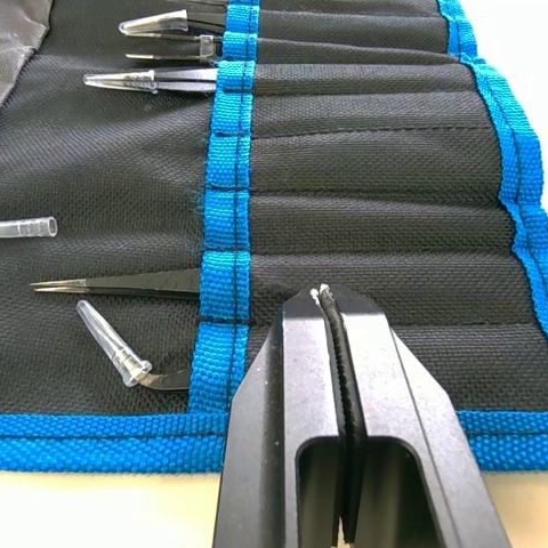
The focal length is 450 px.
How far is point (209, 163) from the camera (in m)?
0.124
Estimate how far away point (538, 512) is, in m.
0.085
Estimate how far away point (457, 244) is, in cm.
11.4
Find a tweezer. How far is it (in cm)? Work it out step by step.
Position in the image: (171, 284)
Opposite edges: (32, 283), (199, 283)
Span in the image = 199 - 32 = 167 px
True span ≈ 4.2 cm
Depth = focal length * true span / span in the image = 450 * 4.2 / 167 = 11.3 cm
